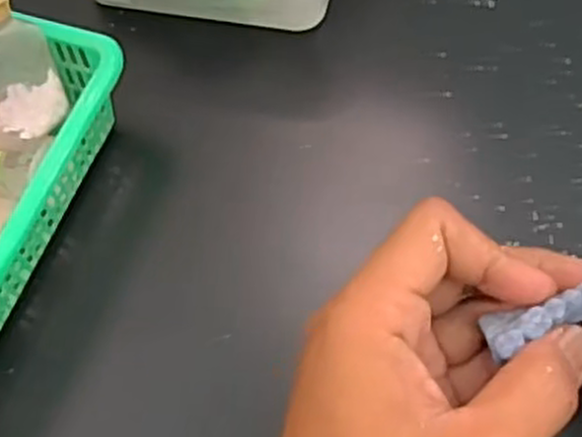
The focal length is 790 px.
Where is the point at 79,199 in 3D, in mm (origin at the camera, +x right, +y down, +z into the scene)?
(-104, -10, 386)

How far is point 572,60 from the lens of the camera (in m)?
0.379

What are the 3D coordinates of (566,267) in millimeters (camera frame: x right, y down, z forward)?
(100, 17, 289)

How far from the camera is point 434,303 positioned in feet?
0.950

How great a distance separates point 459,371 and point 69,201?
195 mm

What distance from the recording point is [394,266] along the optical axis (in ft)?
0.870

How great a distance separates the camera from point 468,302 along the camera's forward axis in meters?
0.297

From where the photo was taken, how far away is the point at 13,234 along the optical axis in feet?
1.033

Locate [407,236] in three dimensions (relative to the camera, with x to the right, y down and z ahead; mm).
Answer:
(40, 6, 269)

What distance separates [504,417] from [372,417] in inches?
1.57

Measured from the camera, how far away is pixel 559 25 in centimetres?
38.7

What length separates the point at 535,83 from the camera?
377 mm

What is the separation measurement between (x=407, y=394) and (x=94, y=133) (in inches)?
7.91

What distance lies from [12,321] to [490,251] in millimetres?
219

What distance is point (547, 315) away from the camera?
10.79 inches

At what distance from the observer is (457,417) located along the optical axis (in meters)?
0.248
